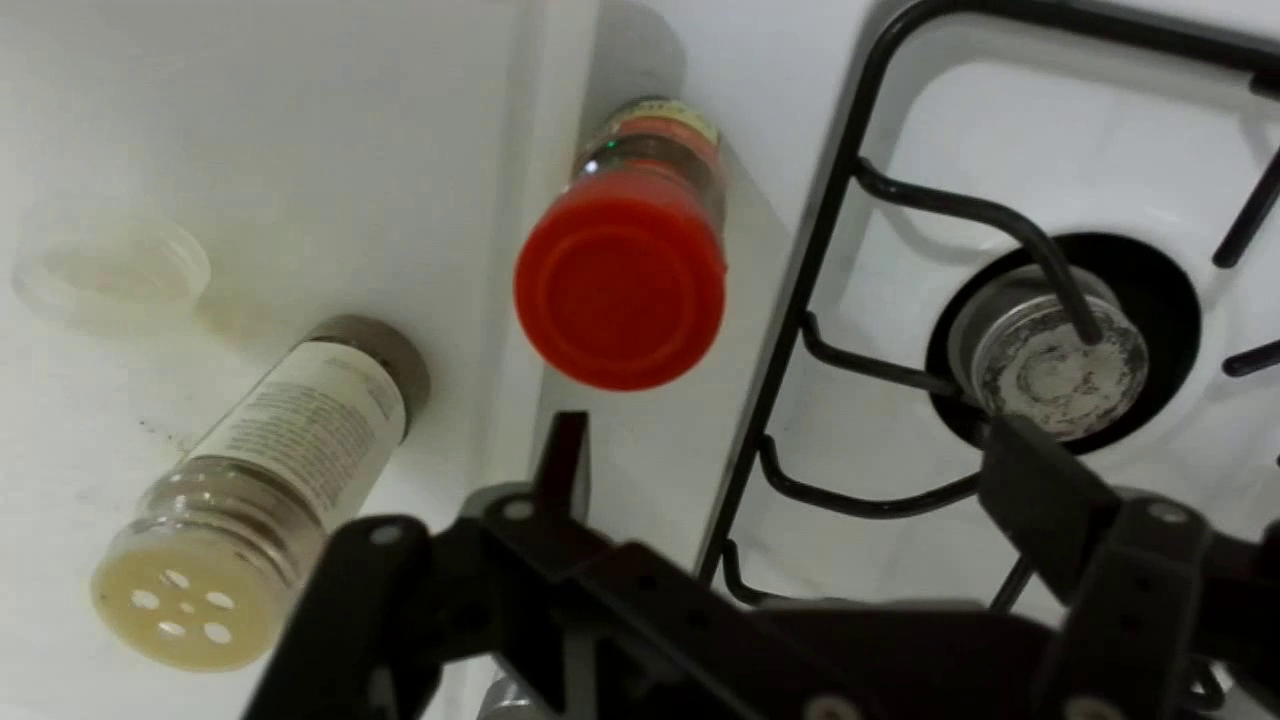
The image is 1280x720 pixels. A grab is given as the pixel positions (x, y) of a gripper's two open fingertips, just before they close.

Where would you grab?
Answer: [[130, 439], [359, 583]]

